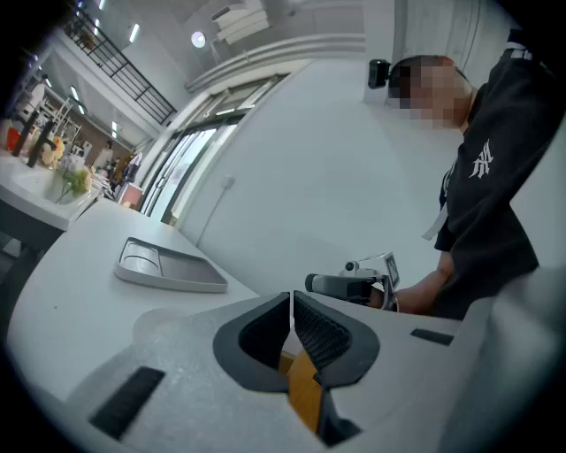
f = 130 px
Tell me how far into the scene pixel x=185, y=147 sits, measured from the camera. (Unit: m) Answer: About 2.160 m from the camera.
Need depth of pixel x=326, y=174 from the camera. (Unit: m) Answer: Close to 0.746 m.
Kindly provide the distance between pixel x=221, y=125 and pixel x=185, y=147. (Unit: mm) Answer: 1023 mm
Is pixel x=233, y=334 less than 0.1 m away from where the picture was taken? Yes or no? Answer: Yes.
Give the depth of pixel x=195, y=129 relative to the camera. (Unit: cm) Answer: About 235.1 cm from the camera.
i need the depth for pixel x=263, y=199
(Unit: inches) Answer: Roughly 31.9 in.
